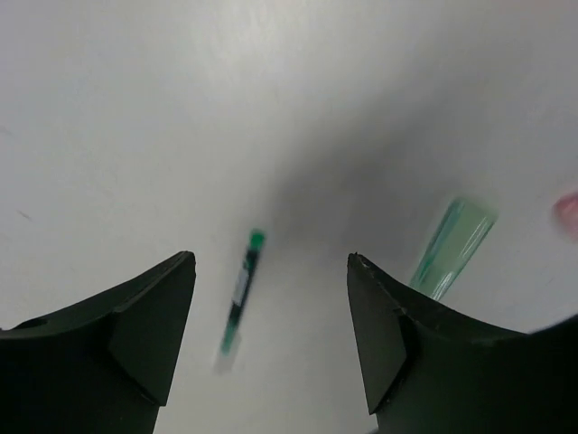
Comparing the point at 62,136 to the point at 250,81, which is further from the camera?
the point at 62,136

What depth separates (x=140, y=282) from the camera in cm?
10.6

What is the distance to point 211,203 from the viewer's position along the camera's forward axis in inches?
9.86

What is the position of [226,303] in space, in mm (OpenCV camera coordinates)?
(-45, 66, 284)

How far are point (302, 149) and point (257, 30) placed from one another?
0.243ft

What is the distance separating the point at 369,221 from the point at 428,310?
160mm

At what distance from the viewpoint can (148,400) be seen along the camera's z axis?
10.1cm

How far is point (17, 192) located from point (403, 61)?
286 mm

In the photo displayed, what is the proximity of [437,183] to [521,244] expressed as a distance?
0.243ft

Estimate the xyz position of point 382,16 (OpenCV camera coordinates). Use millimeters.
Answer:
(55, -112, 193)

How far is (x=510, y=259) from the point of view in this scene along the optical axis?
9.51 inches

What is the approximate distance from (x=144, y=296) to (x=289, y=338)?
8.40 inches

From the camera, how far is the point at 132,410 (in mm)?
91

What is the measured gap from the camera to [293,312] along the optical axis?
0.280 m

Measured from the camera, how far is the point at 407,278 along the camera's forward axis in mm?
256

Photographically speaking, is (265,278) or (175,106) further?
(265,278)

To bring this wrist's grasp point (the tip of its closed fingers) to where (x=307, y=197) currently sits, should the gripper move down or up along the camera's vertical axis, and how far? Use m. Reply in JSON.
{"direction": "up", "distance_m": 0.032}

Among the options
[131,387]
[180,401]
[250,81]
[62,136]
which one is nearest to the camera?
[131,387]

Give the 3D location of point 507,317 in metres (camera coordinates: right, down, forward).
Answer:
(0.167, 0.072, 0.260)

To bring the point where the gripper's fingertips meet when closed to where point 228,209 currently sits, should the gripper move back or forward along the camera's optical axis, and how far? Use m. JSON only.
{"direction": "forward", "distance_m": 0.101}

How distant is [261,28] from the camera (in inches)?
7.98

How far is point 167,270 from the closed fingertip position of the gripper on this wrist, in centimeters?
4.6

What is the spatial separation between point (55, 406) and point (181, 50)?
0.202m

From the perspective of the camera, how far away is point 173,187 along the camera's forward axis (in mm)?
249

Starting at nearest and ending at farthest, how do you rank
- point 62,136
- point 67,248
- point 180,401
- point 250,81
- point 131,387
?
point 131,387, point 250,81, point 62,136, point 67,248, point 180,401

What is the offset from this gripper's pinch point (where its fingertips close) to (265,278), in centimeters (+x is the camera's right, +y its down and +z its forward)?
(-0.8, 2.7, 12.1)

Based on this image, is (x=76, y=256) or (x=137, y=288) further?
(x=76, y=256)
